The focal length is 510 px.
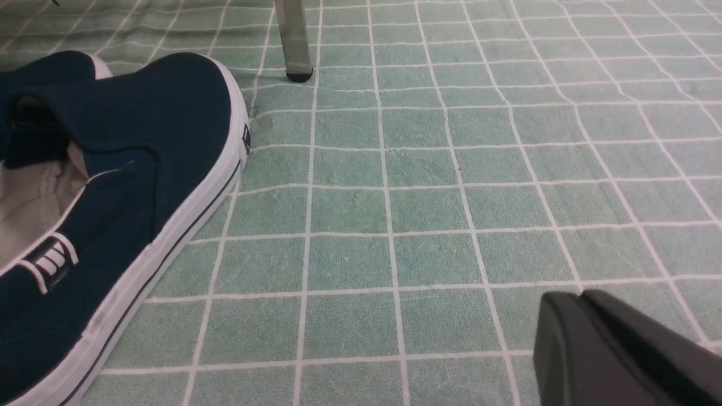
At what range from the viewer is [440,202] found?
0.319m

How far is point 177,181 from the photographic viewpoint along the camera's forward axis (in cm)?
28.6

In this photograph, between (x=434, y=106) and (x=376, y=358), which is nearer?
(x=376, y=358)

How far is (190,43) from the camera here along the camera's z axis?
48.4 centimetres

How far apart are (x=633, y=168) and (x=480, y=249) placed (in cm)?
12.9

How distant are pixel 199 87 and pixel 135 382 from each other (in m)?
0.181

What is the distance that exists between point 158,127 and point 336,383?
0.577ft

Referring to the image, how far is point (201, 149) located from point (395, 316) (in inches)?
5.91

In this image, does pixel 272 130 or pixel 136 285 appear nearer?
pixel 136 285

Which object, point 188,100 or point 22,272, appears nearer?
point 22,272

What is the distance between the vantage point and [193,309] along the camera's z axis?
0.268 m

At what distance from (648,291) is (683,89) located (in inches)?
8.63

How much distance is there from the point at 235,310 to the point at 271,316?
1.9cm

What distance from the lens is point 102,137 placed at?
0.896 ft

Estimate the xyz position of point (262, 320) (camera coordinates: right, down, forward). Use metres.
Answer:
(-0.051, 0.058, 0.262)

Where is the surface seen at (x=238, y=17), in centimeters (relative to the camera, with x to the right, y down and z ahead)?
(-12.6, -19.3, 52.3)

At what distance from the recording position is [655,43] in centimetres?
45.8

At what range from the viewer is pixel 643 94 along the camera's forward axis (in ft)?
1.312

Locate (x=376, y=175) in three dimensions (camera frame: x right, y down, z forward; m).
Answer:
(0.010, -0.021, 0.340)

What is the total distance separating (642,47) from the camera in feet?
1.486

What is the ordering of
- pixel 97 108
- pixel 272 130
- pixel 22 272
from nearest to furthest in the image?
pixel 22 272
pixel 97 108
pixel 272 130

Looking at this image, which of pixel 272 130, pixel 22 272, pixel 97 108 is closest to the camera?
pixel 22 272

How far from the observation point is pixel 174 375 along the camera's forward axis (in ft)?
0.793
